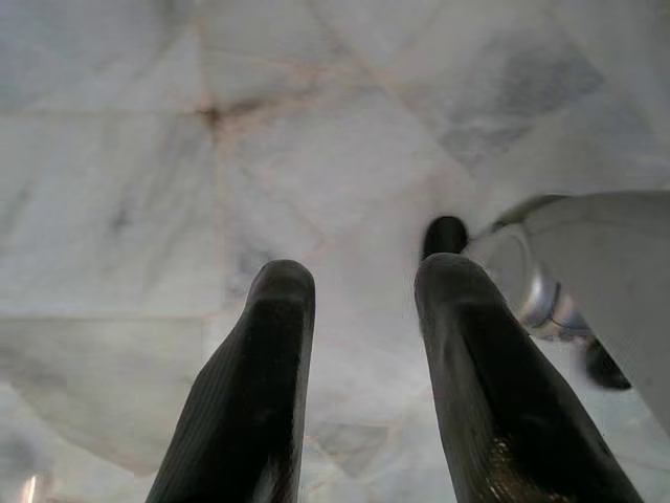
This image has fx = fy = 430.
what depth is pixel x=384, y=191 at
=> 64.6 cm.
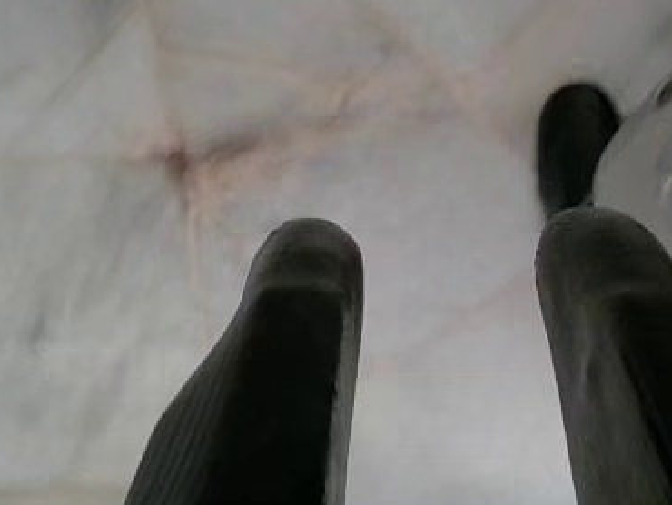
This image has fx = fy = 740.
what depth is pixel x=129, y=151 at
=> 66.8 cm.
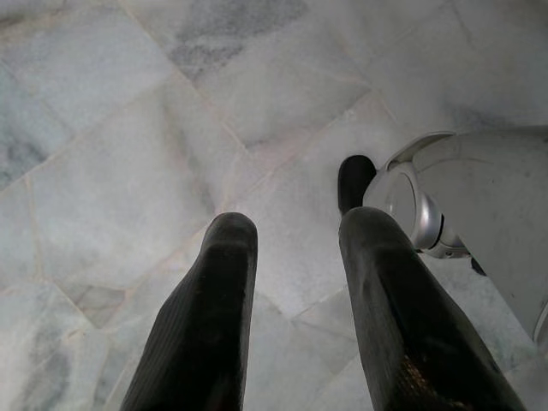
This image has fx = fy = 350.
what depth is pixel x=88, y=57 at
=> 63.1 cm.
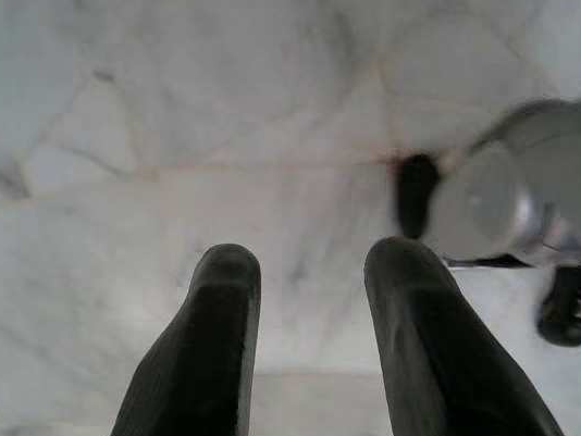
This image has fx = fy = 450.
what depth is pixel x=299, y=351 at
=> 65.6 cm.
